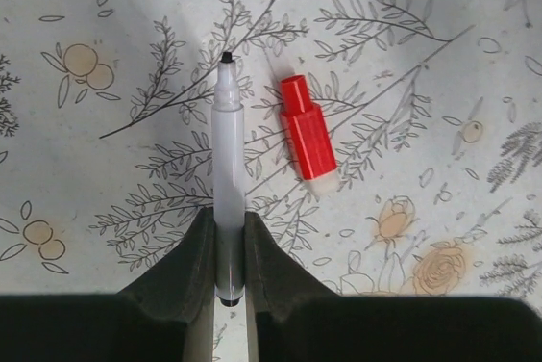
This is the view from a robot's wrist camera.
What is the maximum extent of the red cap? Roughly is fine.

3 cm

What's farther from the viewpoint: the white pen located at x=227, y=109 or the red cap?

The red cap

What's the length of the vector from the white pen located at x=227, y=109 to the red cap located at x=304, y=118? Roughly is fine.

4 cm

